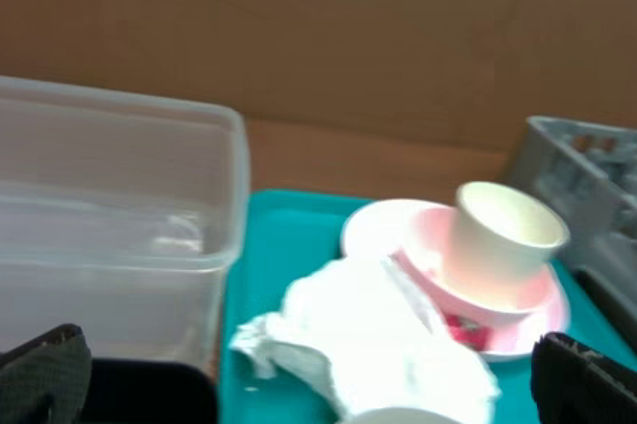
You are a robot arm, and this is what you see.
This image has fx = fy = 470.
the white napkin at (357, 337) fingertip range: 19.2 centimeters
measured fingertip distance to the white cup at (509, 233): 25.7 centimeters
